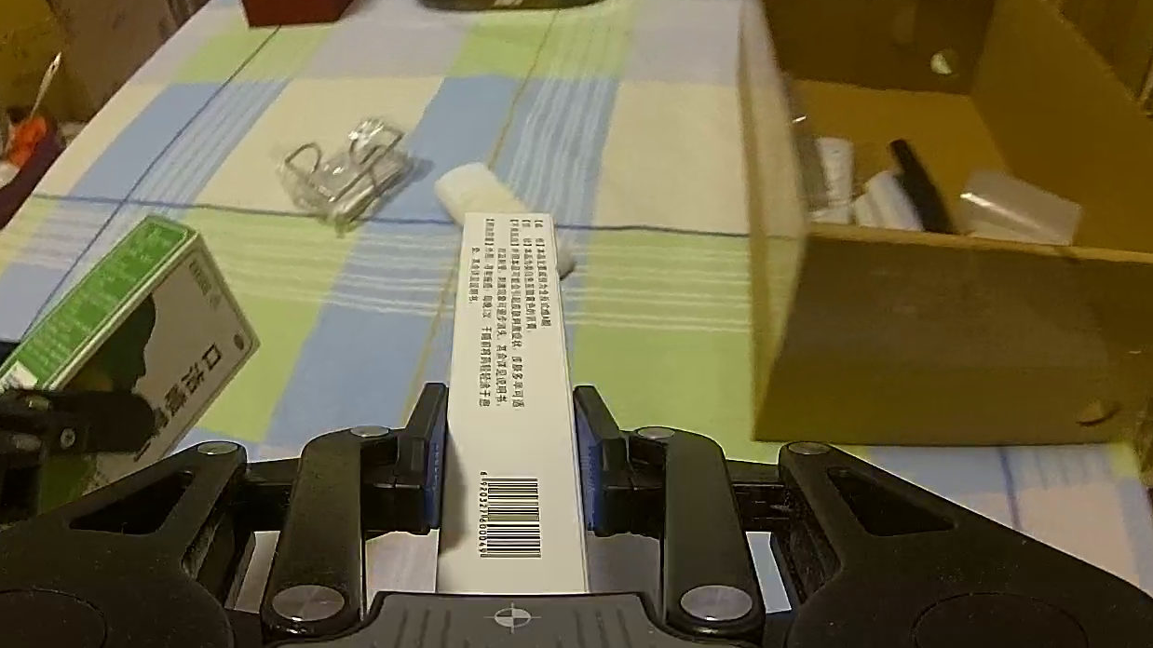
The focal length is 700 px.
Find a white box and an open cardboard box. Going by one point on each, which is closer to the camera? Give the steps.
White box: pixel (513, 383), depth ≈ 13.4 cm
Open cardboard box: pixel (932, 327), depth ≈ 22.6 cm
Depths: 13.4 < 22.6
Closer to the camera: white box
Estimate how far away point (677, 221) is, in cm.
41.4
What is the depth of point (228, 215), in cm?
46.1
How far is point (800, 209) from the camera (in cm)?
22.3
